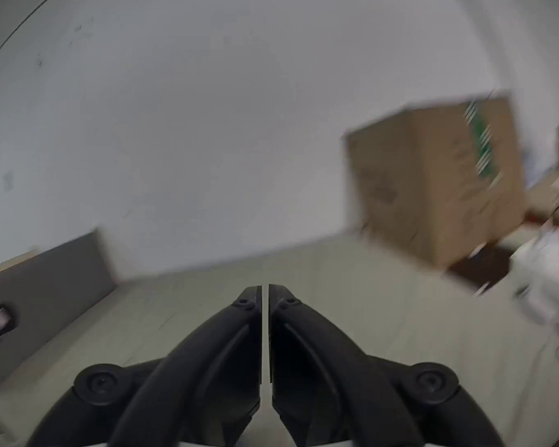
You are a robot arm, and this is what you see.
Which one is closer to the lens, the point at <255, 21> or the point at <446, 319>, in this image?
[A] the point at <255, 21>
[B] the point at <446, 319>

[B]

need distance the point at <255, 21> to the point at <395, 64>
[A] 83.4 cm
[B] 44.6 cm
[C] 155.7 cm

[A]

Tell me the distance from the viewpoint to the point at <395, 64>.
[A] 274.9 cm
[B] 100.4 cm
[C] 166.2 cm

[B]

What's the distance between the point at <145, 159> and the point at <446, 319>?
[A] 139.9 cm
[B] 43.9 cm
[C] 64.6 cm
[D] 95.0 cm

[A]

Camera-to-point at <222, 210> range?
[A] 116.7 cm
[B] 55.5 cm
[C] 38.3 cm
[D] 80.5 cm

[A]

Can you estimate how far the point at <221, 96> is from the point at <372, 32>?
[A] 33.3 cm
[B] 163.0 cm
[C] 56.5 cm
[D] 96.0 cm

[D]

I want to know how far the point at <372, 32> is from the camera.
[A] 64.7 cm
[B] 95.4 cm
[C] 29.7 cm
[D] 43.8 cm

[B]

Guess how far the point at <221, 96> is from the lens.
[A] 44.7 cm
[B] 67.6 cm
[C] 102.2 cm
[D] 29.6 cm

[C]

